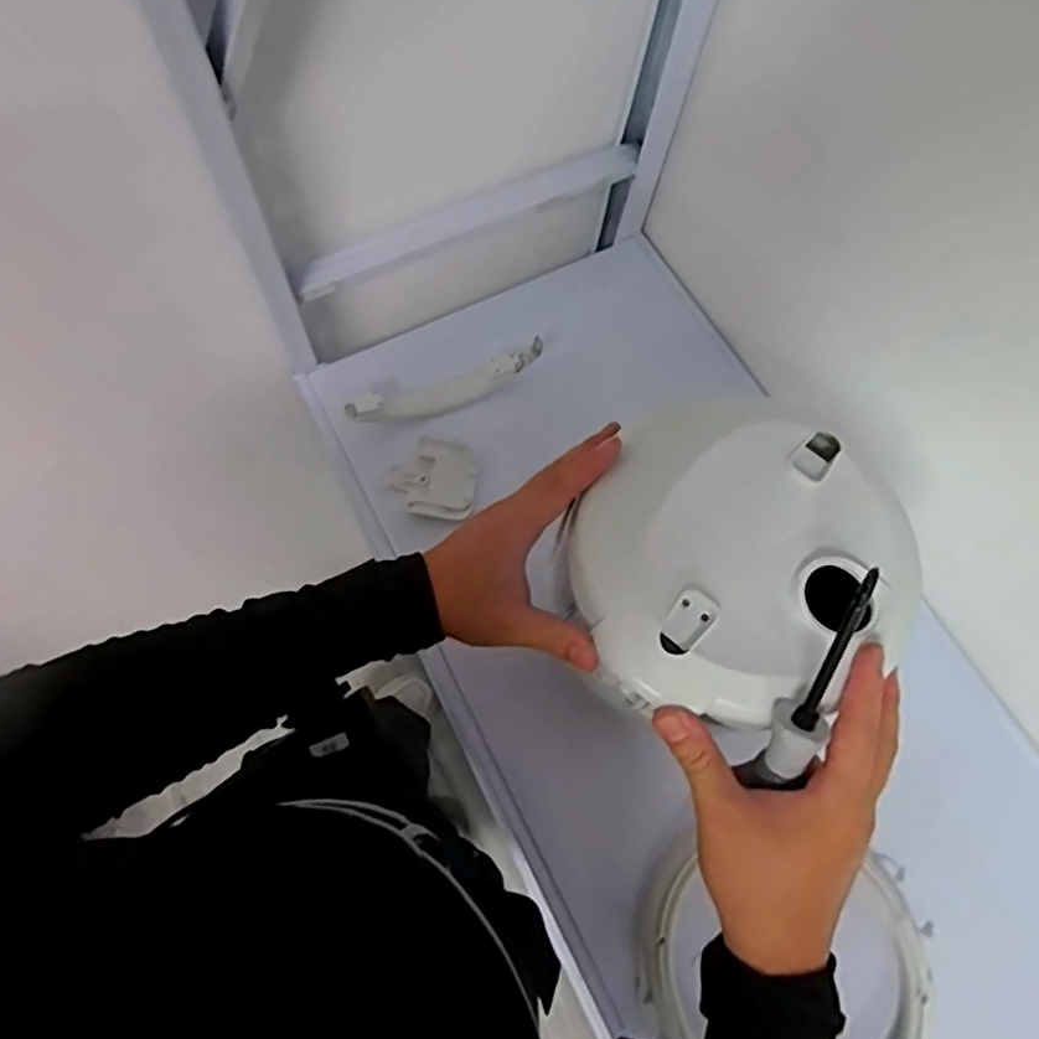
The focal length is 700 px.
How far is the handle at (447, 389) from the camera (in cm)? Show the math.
Endpoints: (345, 415), (543, 349)
True size ~ 19.5 cm
Size in pixels = sqrt((543 - 345)**2 + (415 - 349)**2) = 209 px
Distance from the camera = focal length * true size / size in pixels = 700 * 19.5 / 209 = 65.3 cm
